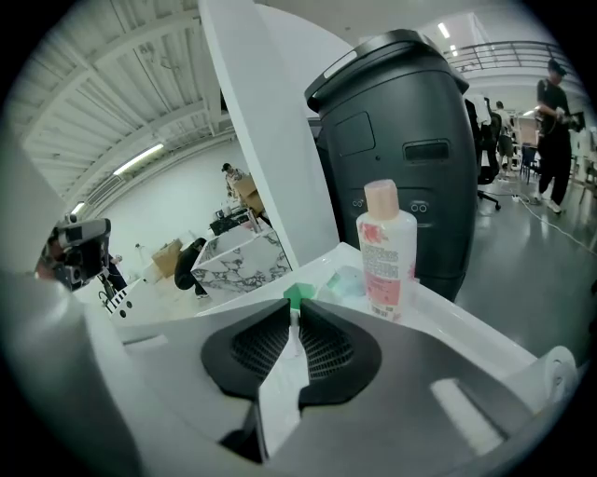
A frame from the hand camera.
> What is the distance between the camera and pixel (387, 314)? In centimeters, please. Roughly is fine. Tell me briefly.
16 cm, roughly.
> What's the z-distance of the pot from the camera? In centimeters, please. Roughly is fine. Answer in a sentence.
I don't see a pot.
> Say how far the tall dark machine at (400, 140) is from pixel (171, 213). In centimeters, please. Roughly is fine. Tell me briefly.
approx 463 cm
